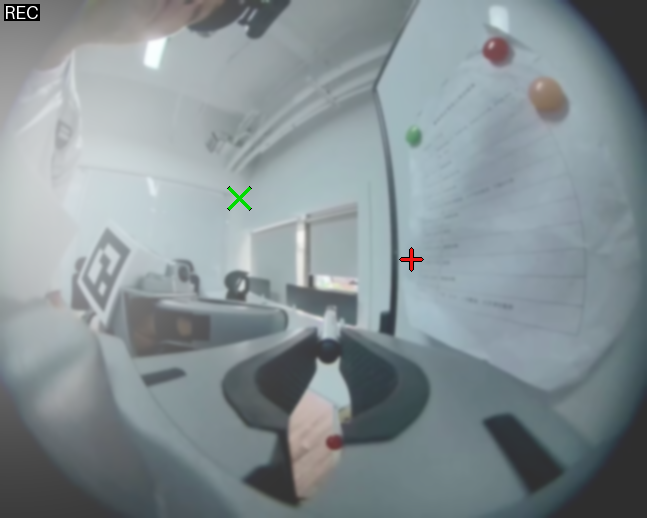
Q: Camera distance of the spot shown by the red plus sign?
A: ~0.2 m.
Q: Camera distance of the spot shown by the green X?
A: ~2.4 m.
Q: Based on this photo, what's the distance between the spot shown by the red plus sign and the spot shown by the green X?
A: ~2.9 m.
